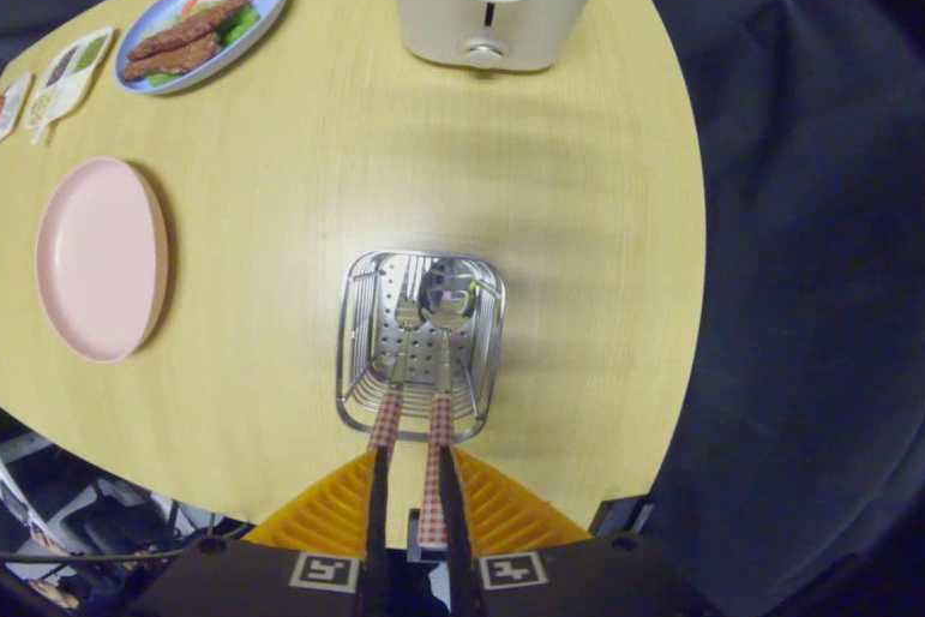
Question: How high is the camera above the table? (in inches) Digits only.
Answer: 11

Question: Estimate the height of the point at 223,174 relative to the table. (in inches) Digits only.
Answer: 0

